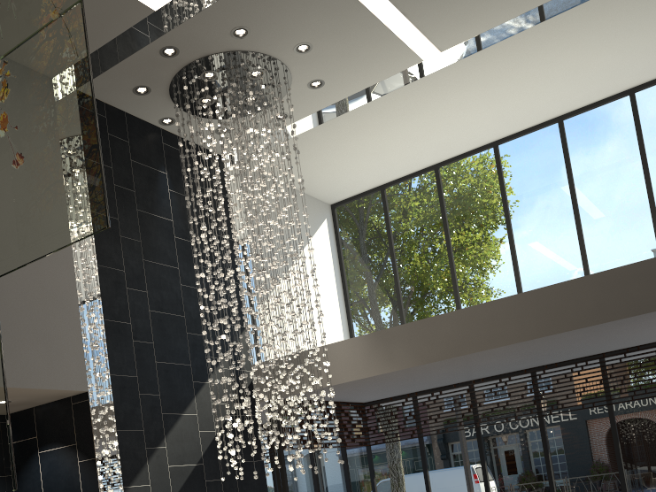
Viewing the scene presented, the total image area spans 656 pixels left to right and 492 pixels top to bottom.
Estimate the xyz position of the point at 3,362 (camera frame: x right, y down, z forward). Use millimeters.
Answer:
(-856, 296, 1961)

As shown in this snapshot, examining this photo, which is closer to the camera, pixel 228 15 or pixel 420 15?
pixel 228 15

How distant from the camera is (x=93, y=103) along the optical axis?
1916mm

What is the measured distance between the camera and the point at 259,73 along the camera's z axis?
817cm

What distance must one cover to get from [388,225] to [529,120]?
2.36 meters

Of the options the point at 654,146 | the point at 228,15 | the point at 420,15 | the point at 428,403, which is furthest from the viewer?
the point at 428,403

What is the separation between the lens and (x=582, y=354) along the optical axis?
953 cm

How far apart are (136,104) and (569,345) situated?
542 centimetres

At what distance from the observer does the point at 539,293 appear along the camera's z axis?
7961 mm

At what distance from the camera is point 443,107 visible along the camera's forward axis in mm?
9943

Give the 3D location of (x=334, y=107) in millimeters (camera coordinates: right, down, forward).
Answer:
(60, -1545, 9492)

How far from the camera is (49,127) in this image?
199 cm

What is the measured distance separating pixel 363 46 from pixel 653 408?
5381 millimetres

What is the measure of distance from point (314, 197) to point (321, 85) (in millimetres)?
3139

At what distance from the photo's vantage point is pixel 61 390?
22.3 ft

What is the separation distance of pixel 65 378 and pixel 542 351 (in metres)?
5.24

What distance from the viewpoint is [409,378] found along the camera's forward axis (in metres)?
9.36

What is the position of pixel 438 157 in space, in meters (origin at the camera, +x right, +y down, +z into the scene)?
(1.53, -1.17, 11.32)

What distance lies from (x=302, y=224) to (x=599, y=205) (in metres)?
3.98

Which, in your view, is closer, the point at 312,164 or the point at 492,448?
the point at 492,448

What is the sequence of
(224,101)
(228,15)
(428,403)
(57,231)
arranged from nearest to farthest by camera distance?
(57,231) → (228,15) → (224,101) → (428,403)

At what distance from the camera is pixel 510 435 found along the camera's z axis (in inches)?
397

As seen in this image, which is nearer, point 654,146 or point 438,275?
point 654,146
